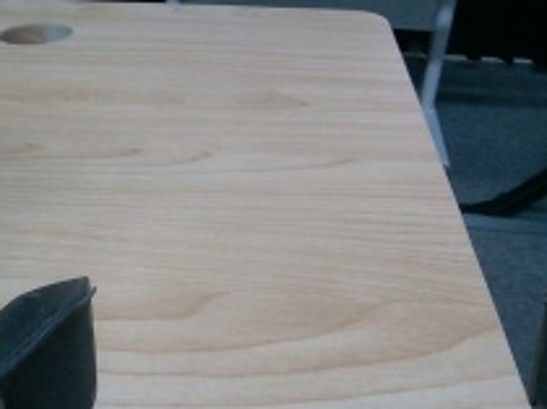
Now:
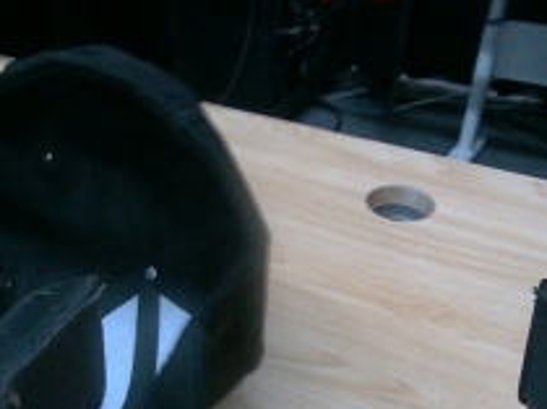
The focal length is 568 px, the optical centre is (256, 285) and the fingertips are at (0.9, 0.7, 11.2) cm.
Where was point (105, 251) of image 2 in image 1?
out of view
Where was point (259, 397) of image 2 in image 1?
out of view
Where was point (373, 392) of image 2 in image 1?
out of view
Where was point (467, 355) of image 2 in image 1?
[101, 116]
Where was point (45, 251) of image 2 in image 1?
out of view
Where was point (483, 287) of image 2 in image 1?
[121, 72]
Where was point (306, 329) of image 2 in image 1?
out of view
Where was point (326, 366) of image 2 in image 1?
out of view
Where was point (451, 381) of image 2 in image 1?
[83, 134]
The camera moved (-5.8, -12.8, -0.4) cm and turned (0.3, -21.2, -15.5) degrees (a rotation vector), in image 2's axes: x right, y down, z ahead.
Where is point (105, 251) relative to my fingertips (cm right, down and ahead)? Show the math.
In image 1: out of view, so can't triangulate
Depth by eye ≈ 26.3 cm
Right of the camera = (x - centre x) * depth / focal length = (105 - 256) * 26.3 / 568 = -7.0 cm
Down from the camera = (y - centre y) * depth / focal length = (251 - 285) * 26.3 / 568 = -1.6 cm
From the fingertips = (right, down, depth) - fingertips = (-7.0, -1.6, 26.3) - (0.9, 0.7, 11.2) = (-7.9, -2.3, 15.1) cm
Between the fingers? no
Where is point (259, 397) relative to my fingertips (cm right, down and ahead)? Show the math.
In image 1: out of view, so can't triangulate
Depth by eye ≈ 28.5 cm
Right of the camera = (x - centre x) * depth / focal length = (259 - 256) * 28.5 / 568 = 0.2 cm
Down from the camera = (y - centre y) * depth / focal length = (397 - 285) * 28.5 / 568 = 5.6 cm
From the fingertips = (right, down, depth) - fingertips = (0.2, 5.6, 28.5) - (0.9, 0.7, 11.2) = (-0.7, 4.9, 17.3) cm
Between the fingers? no
